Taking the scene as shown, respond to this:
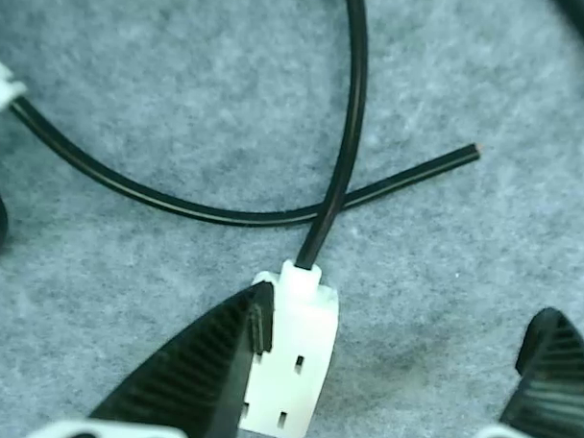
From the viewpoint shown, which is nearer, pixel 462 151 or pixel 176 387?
pixel 176 387

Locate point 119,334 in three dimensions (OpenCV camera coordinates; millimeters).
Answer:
(-58, 39, 148)

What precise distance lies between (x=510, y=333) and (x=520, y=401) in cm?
6.7

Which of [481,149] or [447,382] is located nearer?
[481,149]

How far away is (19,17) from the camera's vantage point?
105 millimetres

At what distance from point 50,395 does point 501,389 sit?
165 mm

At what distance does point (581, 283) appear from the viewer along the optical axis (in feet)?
0.438

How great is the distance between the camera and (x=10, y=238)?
0.434 feet

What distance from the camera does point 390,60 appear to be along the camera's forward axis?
107 mm

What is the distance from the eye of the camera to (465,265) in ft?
0.433

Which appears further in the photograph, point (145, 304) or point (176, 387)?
point (145, 304)

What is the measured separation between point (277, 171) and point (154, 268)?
50 mm

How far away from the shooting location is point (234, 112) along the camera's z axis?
0.372ft

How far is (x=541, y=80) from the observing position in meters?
0.108

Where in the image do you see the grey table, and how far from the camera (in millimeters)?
[129,101], 113 millimeters

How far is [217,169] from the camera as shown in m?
0.120

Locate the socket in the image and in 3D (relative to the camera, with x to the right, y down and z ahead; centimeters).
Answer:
(289, 371), at (-0.1, 4.7, 13.4)

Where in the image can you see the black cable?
(352, 131)

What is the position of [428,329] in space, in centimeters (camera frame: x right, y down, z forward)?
(4.5, 3.7, 14.3)
